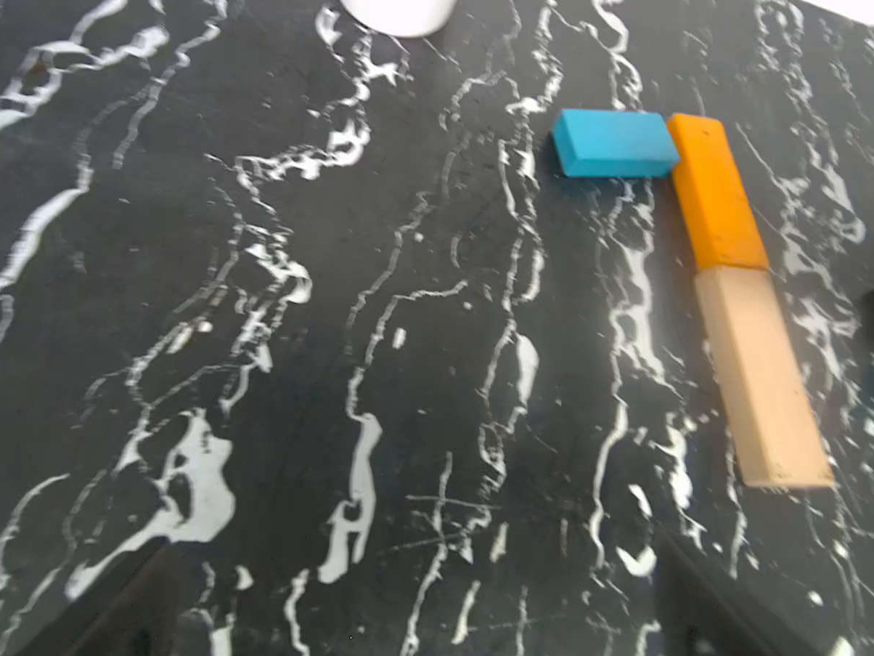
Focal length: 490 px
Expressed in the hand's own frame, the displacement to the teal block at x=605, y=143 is 9.4 cm to the right, 3.6 cm up and 18.8 cm forward.
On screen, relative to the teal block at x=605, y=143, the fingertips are lower.
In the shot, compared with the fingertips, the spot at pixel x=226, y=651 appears lower.
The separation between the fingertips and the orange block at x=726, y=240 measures 21.8 cm.
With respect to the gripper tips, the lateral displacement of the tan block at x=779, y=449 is 14.3 cm to the right.
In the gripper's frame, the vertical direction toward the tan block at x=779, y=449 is down.
